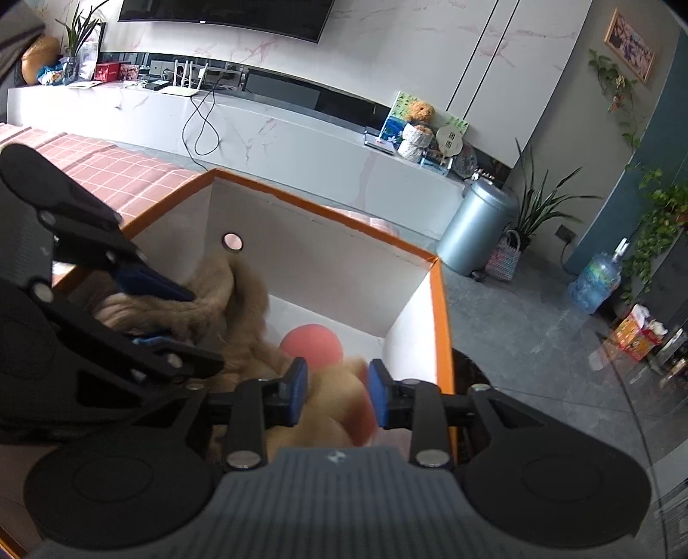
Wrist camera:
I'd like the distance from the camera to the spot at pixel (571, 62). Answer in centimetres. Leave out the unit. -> 105
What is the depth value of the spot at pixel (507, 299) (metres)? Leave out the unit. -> 1.42
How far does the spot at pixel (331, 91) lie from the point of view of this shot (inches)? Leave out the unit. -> 55
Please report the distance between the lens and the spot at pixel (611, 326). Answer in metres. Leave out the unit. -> 1.74
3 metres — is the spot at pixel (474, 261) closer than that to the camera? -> yes
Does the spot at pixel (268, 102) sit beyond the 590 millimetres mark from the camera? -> yes
